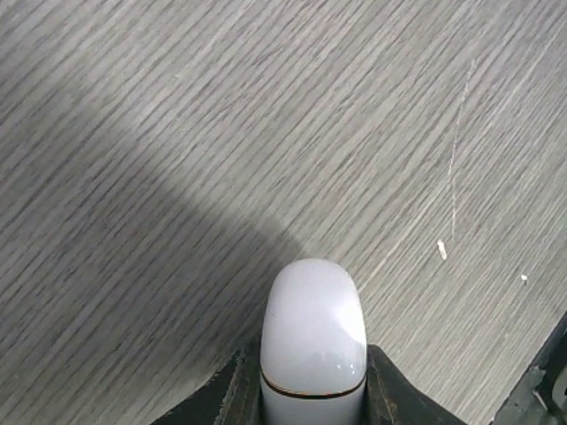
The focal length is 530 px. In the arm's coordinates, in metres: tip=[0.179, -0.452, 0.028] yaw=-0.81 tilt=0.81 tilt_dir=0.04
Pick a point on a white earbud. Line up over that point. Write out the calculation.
White earbud: pixel (314, 336)
Where the gripper would land: (288, 336)
Error right in the image ≈ -0.021 m (measured in the arm's xy plane; from this camera angle, the point appears right of the landing spot)
Error up in the image ≈ 0.020 m
Image right, in the arm's axes = (cos(yaw), sin(yaw)) = (cos(-0.81), sin(-0.81)) = (0.689, -0.724)
Image up, in the arm's axes = (-sin(yaw), cos(yaw)) = (0.724, 0.689)
Move = error right * image right + error up * image up = -0.021 * (0.689, -0.724) + 0.020 * (0.724, 0.689) = (0.000, 0.029) m
New position = tip + move = (0.179, -0.452) + (0.000, 0.029) = (0.179, -0.423) m
Length of the move = sqrt(0.000^2 + 0.029^2) = 0.029 m
Lined up to begin with (within 0.02 m)? 0.029 >= 0.02, so no
